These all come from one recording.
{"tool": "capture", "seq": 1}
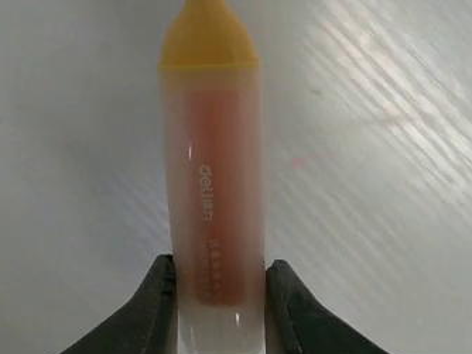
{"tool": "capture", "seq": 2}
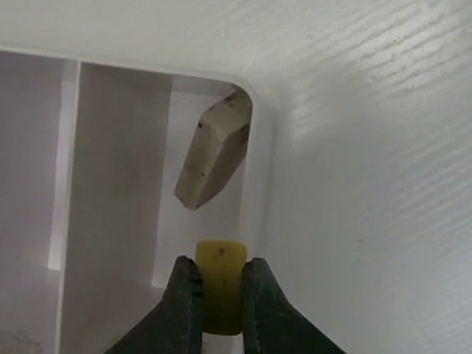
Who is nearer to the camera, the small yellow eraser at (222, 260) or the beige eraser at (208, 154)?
The small yellow eraser.
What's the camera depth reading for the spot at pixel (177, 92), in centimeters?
~23.2 cm.
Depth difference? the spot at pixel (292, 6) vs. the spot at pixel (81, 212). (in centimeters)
~6.3 cm.
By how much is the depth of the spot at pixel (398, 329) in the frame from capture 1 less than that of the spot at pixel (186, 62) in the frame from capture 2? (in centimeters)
3.8 cm.
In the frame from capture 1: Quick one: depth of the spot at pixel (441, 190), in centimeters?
~18.1 cm.
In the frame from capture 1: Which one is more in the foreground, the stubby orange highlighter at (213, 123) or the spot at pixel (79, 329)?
The stubby orange highlighter at (213, 123).
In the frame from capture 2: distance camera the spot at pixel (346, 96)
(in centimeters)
~22.6 cm.
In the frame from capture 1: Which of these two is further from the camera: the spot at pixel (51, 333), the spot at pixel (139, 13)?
The spot at pixel (51, 333).
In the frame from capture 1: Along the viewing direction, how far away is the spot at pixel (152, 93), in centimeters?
~17.6 cm.
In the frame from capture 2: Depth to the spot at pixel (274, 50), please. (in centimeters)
~22.8 cm.
